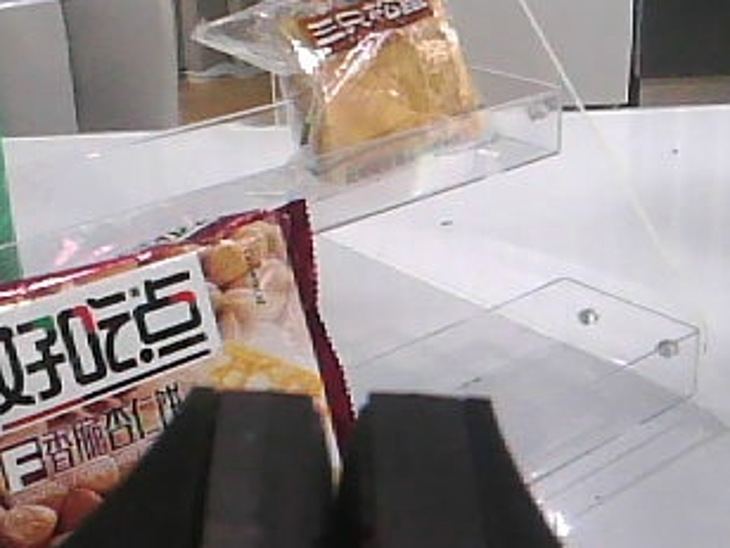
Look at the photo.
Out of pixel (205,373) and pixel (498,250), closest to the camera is pixel (205,373).
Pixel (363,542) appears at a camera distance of nine centimetres.
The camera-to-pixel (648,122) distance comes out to eighty-nine centimetres.
